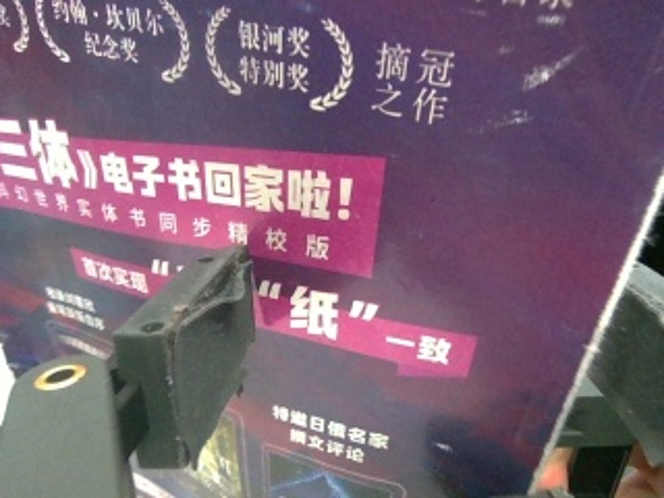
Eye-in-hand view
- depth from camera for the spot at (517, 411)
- Estimated at 0.115 m.
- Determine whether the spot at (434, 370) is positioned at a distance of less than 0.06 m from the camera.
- no
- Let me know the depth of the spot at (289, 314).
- About 0.125 m.
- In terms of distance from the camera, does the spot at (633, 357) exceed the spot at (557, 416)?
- no
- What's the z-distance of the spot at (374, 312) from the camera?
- 0.120 m or so.
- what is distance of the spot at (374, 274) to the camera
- It's roughly 0.116 m from the lens.
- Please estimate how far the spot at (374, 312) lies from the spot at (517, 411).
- The distance is about 0.046 m.
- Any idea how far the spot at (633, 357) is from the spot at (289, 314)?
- roughly 0.082 m
